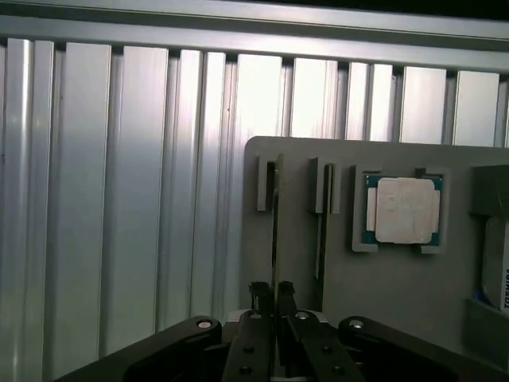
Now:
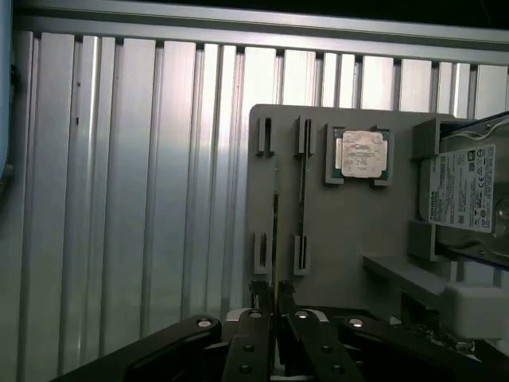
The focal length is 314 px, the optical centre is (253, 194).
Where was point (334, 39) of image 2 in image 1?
[364, 43]
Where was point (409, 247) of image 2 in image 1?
[466, 334]
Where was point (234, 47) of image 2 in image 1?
[222, 54]
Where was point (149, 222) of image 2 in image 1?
[106, 300]
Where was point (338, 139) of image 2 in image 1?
[371, 189]
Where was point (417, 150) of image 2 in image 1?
[483, 204]
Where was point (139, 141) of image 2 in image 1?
[91, 188]
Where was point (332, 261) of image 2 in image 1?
hidden
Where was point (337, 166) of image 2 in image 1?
[369, 228]
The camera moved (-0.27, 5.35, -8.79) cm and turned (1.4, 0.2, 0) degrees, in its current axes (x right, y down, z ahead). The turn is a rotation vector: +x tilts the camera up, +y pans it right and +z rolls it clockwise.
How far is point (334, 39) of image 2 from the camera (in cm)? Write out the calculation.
Match in image 1: (364, 43)
Lens distortion: small
Corrected for the turn = (364, 43) rotated by (-1.4, -0.2, 0) degrees = (362, 53)
Parallax in x = 362 - 334 = 28 px
Pixels from centre = 362 - 253 = 109 px
Depth = (focal length * move right - pixels from centre * move ahead) / parallax = (314 * (-0.27) - 109 * (-8.79)) / 28 = (-84.78 - (-958.11)) / 28 = 873.33 / 28 = 31.2 cm
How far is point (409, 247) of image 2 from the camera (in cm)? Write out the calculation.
Match in image 1: (466, 334)
Lens distortion: small
Corrected for the turn = (466, 334) rotated by (-1.4, -0.2, 0) degrees = (467, 343)
Parallax in y = 343 - 247 = 96 px
Pixels from centre = 343 - 194 = 149 px
Depth = (focal length * move down - pixels from centre * move ahead) / parallax = (314 * 5.35 - 149 * (-8.79)) / 96 = (1679.9 - (-1309.71)) / 96 = 2989.61 / 96 = 31.1 cm
